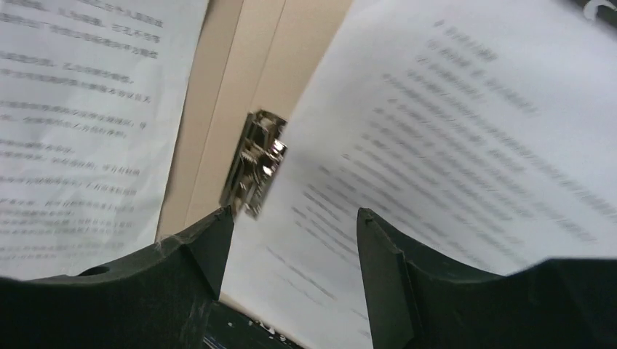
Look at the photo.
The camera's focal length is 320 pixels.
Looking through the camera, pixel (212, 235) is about 4.6 in away.
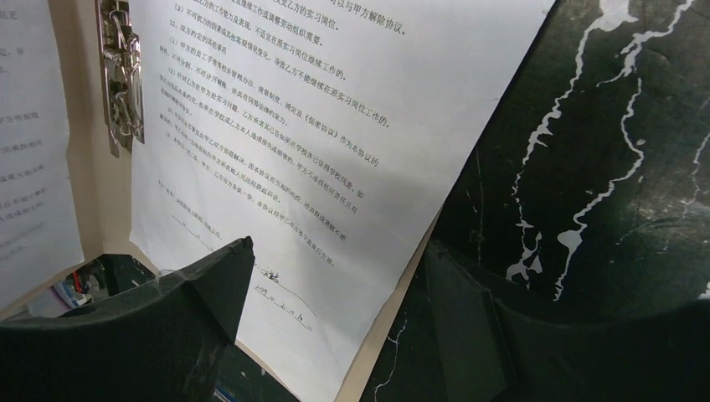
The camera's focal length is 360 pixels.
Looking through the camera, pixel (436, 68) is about 5.0 in away.
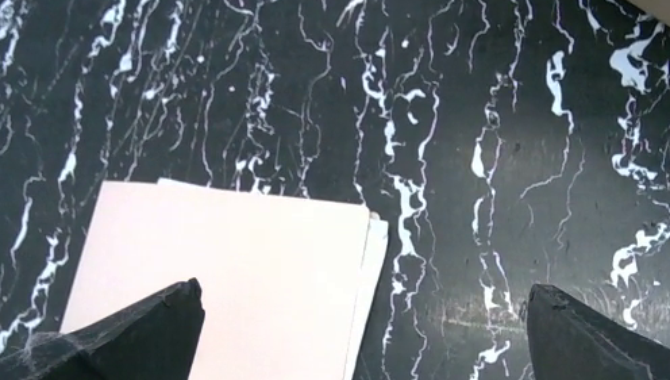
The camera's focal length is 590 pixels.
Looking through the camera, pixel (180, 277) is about 18.7 in away.
